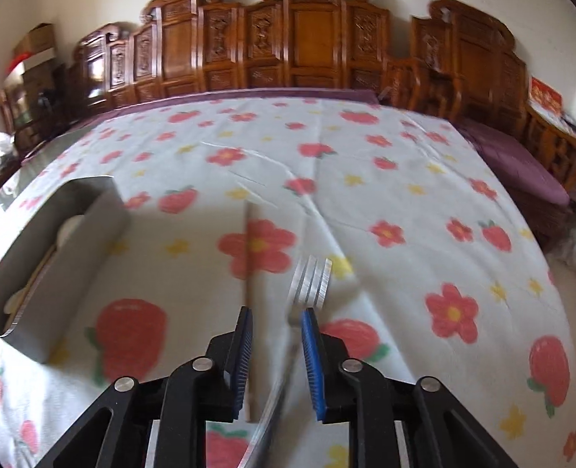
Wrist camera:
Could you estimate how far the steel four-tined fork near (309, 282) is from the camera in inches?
7.8 inches

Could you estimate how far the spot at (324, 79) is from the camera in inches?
41.0 inches

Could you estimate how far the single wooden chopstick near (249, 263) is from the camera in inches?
8.4 inches

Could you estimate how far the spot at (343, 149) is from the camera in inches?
14.2 inches

